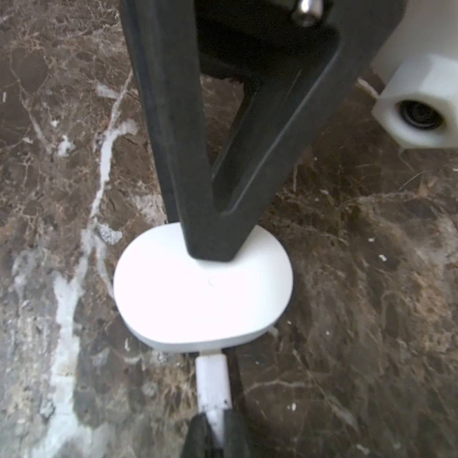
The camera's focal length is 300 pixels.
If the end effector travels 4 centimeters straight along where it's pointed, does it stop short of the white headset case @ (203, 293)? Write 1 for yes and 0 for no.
0
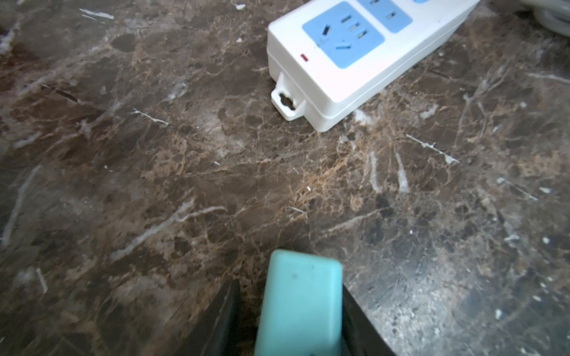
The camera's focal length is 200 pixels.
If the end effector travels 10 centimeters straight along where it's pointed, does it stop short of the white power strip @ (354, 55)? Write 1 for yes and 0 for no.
0
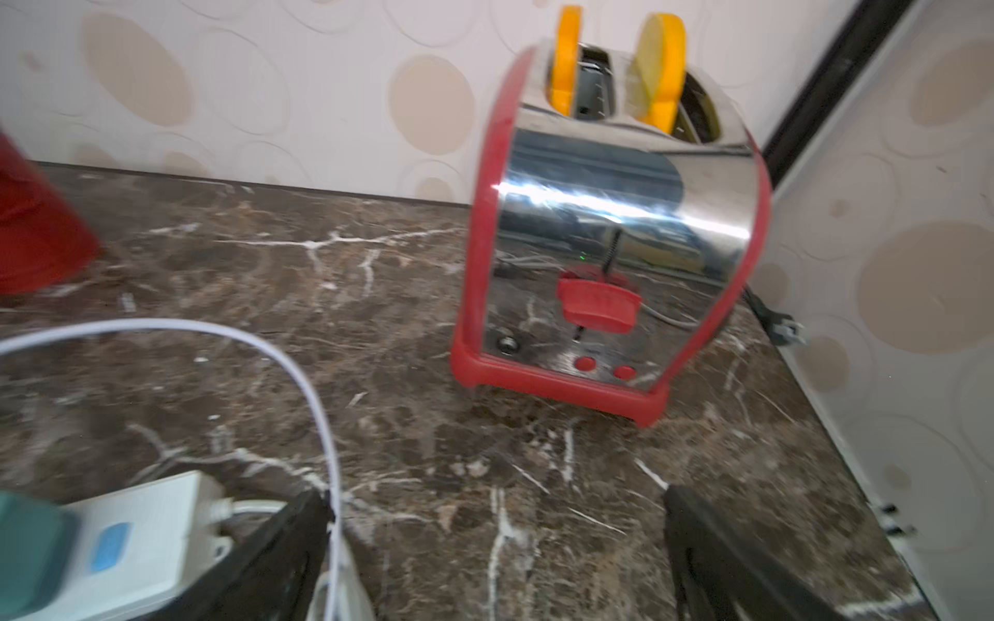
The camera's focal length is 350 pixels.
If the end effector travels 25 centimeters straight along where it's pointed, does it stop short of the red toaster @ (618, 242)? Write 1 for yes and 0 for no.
0
